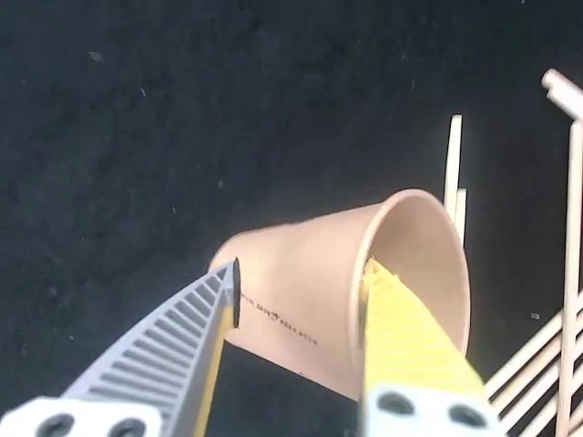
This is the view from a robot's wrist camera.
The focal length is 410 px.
point-to-point distance the surface at (508, 161)–the surface at (567, 168) (inches) = 1.1
the surface at (298, 70) depth value (inches) = 7.8
the surface at (534, 285) depth estimate (inches) = 8.1
spatial distance the surface at (186, 170) to the surface at (541, 228) (inches) = 6.9
real distance the surface at (298, 70) to the surface at (221, 28) (inches) = 1.6
the surface at (186, 170) z distance from camera (inches) = 8.1
the surface at (567, 168) depth value (inches) = 7.8
